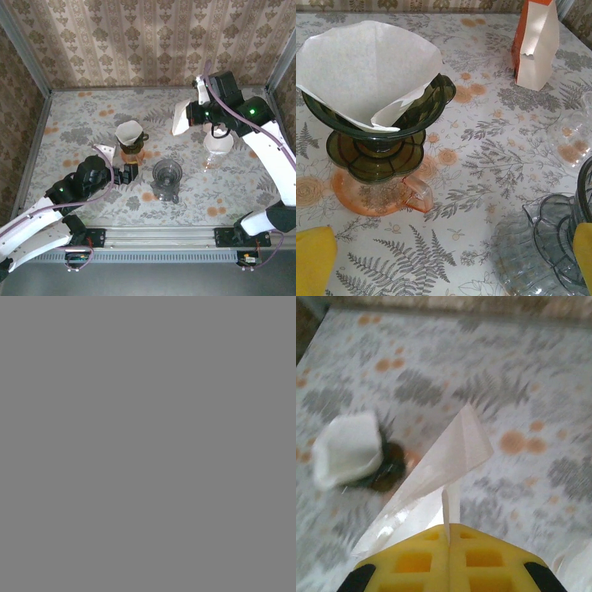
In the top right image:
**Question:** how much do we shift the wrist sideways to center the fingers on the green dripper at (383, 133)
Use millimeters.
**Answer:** Left: 47 mm.

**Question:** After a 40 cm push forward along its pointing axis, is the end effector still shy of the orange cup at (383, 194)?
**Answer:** No.

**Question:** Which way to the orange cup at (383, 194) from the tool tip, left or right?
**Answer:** Left.

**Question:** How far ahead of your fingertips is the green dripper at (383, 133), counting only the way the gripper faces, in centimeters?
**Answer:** ~8.1 cm.

